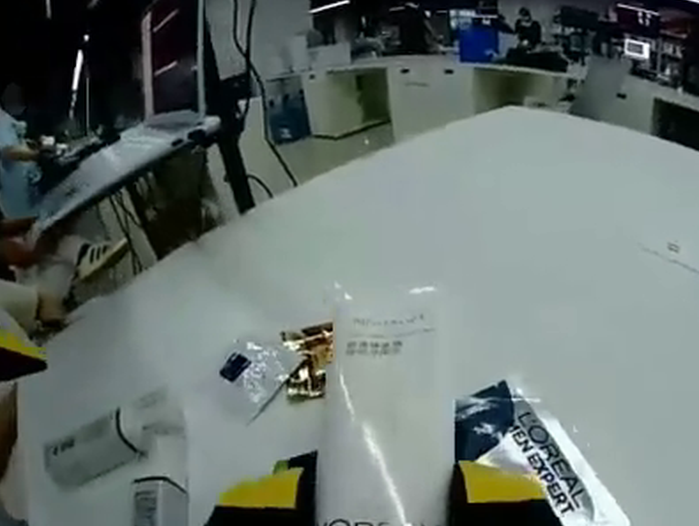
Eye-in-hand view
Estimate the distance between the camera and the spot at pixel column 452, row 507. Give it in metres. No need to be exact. Around 0.08 m
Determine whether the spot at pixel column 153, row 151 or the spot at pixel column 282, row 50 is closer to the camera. The spot at pixel column 153, row 151
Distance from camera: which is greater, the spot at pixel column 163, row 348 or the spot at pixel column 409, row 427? The spot at pixel column 163, row 348
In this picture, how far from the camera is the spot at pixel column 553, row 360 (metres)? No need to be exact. Around 0.21 m
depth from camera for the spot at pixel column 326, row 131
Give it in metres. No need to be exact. Around 3.60 m
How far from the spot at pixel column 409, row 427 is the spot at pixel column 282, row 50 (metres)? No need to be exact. Around 4.19 m
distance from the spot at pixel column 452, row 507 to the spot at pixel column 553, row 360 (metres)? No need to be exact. Around 0.17 m
